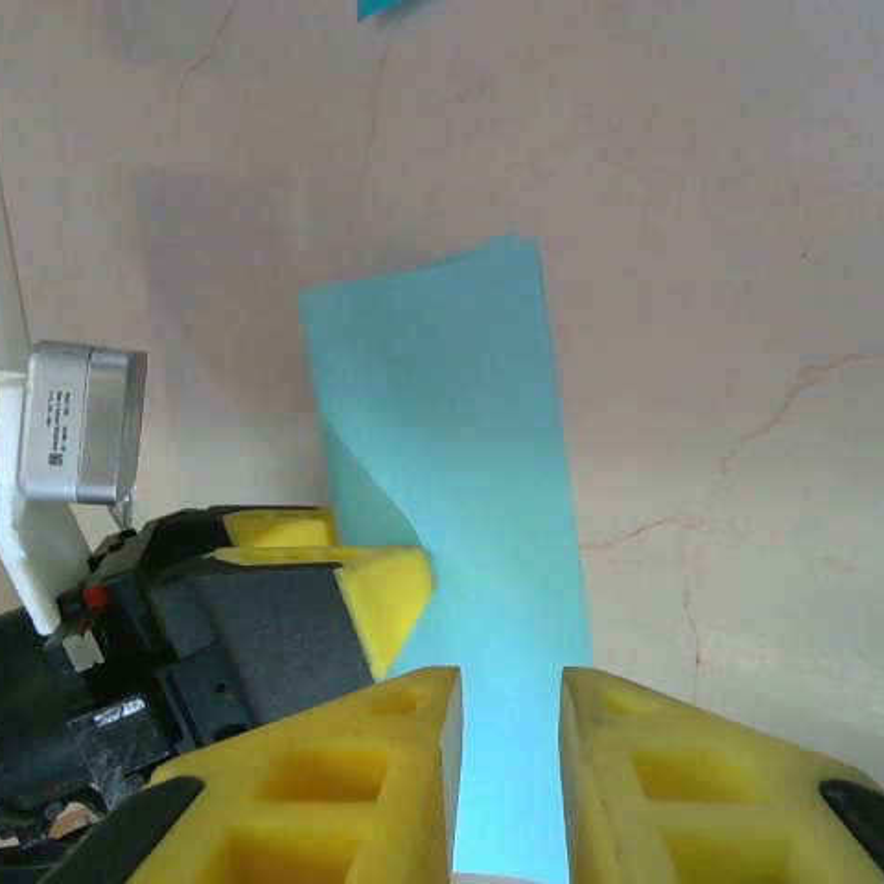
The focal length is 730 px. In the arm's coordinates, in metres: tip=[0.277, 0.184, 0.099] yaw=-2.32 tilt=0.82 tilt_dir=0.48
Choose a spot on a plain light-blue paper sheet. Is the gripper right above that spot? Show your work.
Plain light-blue paper sheet: at (433, 358)
Spot straight below the gripper: (804, 538)
Offset right in the picture ≈ -0.123 m
Offset up in the picture ≈ 0.029 m
Picture right, in the arm's axes = (cos(yaw), sin(yaw)) = (cos(-2.32), sin(-2.32)) = (-0.681, -0.732)
Picture up, in the arm's axes = (-sin(yaw), cos(yaw)) = (0.732, -0.681)
Move = offset right × picture right + offset up × picture up = -0.123 × (-0.681, -0.732) + 0.029 × (0.732, -0.681) = (0.105, 0.070) m
Goal = tip + move = (0.277, 0.184) + (0.105, 0.070) = (0.382, 0.254) m
Length of the move = √(0.105² + 0.070²) = 0.126 m
Lined up (within 0.02 m)? 0.126 ≥ 0.02, so no
